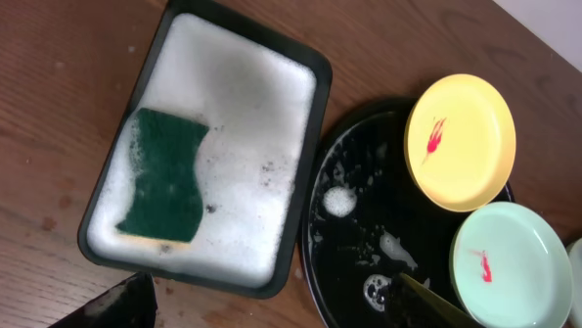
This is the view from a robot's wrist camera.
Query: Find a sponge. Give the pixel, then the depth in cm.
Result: (164, 186), 29 cm
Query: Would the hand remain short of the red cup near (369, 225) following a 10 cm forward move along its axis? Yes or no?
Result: I don't see the red cup anywhere in the frame.
